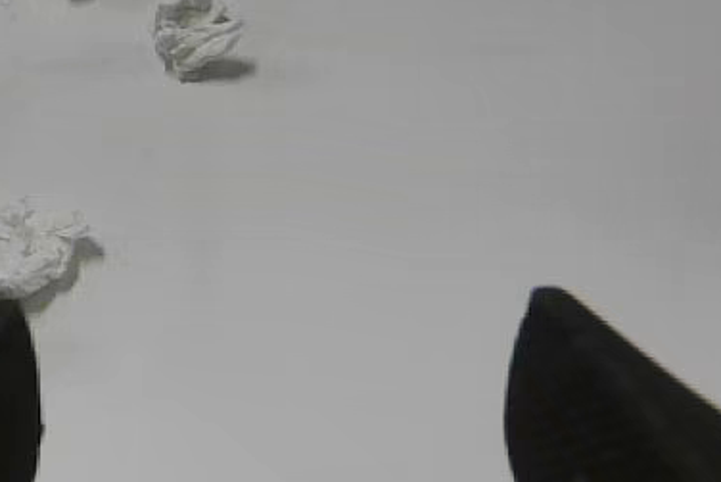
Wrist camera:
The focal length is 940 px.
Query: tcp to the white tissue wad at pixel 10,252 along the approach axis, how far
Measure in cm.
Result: 22.4 centimetres
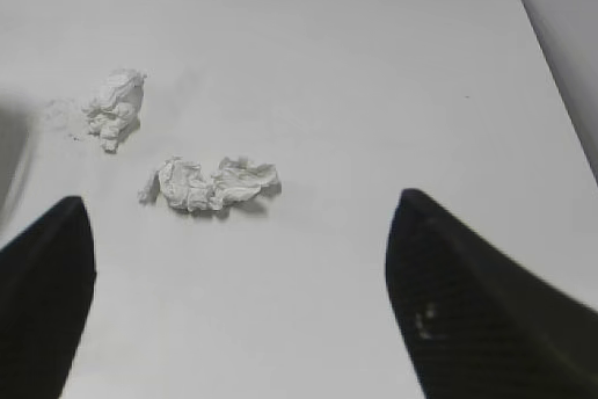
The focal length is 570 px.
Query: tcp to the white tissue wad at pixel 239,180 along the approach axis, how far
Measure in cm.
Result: 25.6 centimetres
